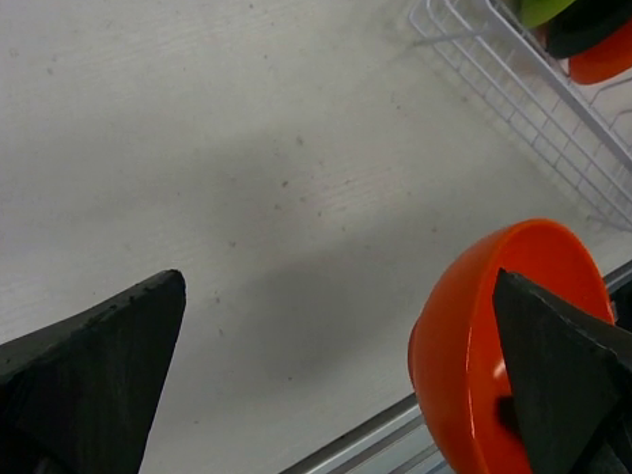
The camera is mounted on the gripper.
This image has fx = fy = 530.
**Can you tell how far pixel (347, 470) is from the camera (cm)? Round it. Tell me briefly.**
Depth: 39 cm.

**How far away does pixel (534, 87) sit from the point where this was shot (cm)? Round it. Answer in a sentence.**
Its depth is about 42 cm.

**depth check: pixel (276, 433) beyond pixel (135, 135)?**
yes

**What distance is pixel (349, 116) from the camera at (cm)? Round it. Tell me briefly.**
36 cm or so.

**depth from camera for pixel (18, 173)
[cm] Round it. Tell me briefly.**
Around 29 cm.

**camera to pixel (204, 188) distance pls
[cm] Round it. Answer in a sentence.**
Pixel (204, 188) sits about 33 cm away.

